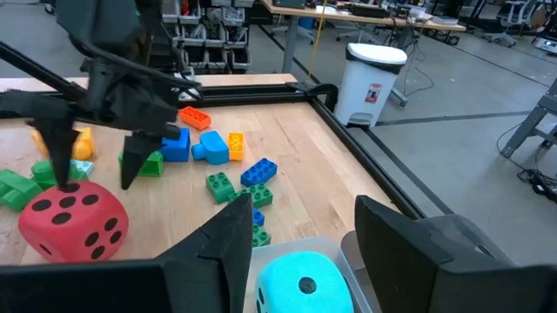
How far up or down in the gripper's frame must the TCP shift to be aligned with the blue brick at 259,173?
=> Go 5.4 inches down.
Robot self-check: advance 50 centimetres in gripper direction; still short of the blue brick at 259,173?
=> No.
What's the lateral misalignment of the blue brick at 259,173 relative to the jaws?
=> I'd say 1.8 inches left.
